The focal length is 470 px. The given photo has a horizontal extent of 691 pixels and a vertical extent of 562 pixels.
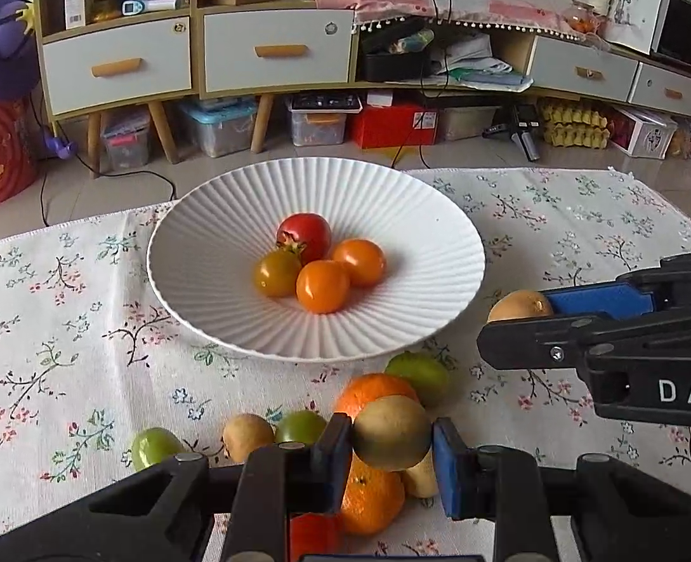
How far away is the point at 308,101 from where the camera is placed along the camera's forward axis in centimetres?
116.0

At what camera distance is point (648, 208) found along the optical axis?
1.475ft

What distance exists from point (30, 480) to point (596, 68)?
161.7cm

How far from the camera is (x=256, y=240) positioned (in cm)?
32.4

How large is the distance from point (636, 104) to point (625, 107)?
60mm

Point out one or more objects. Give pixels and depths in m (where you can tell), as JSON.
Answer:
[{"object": "plate", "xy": [215, 220], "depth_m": 0.318}, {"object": "red tomato", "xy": [305, 236], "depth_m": 0.304}, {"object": "brown fruit", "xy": [393, 433], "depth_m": 0.135}, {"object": "green fruit", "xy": [155, 447]}]

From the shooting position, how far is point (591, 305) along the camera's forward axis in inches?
6.39

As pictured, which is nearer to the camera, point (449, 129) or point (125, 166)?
point (125, 166)

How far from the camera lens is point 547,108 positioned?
1357 millimetres

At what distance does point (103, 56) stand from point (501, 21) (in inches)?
39.68

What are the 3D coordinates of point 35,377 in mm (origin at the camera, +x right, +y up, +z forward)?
(-192, -54, 241)

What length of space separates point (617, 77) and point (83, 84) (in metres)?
1.559

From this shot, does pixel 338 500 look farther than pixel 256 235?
No

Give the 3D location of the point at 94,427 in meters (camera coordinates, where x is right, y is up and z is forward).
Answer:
(-0.137, -0.075, 0.220)

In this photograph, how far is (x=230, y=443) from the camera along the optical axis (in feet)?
0.668

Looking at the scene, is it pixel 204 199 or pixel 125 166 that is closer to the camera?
pixel 204 199

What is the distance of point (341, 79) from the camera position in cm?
111.5

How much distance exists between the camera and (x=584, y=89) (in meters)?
1.285
